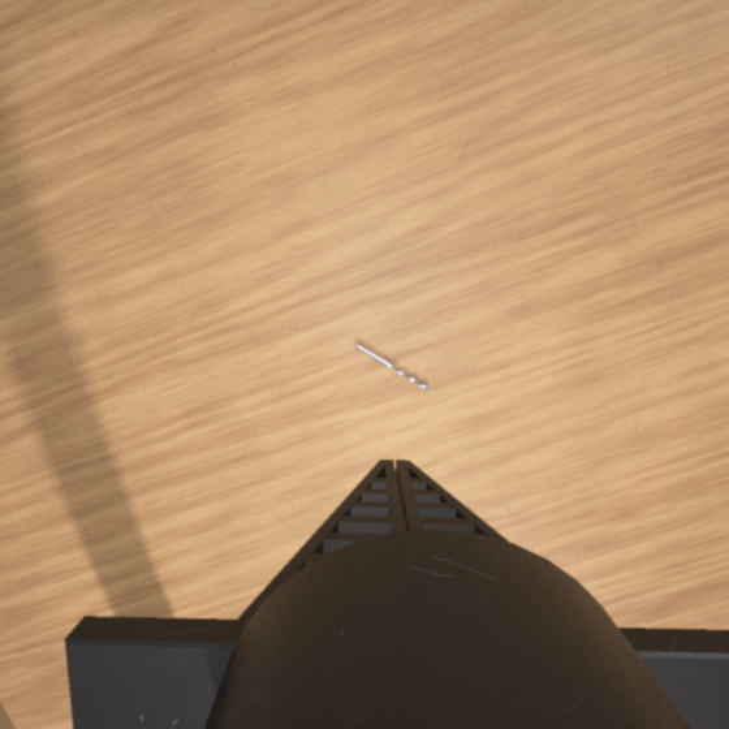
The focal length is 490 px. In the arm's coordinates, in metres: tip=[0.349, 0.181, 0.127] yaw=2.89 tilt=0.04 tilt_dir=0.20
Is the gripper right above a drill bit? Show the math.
Drill bit: pixel (389, 365)
Going straight down, the gripper lands at: (390, 371)
Error right in the picture ≈ 0.000 m
Error up in the picture ≈ 0.005 m
Picture right, in the arm's axes = (cos(yaw), sin(yaw)) = (cos(2.89), sin(2.89)) = (-0.969, 0.249)
Picture up, in the arm's axes = (-sin(yaw), cos(yaw)) = (-0.249, -0.969)
Move = error right × picture right + error up × picture up = 0.000 × (-0.969, 0.249) + 0.005 × (-0.249, -0.969) = (-0.001, -0.005) m
New position = tip + move = (0.349, 0.181) + (-0.001, -0.005) = (0.348, 0.176) m
Length of the move = √((-0.001)² + (-0.005)²) = 0.005 m
Lined up (within 0.02 m)? 0.005 < 0.02, so yes
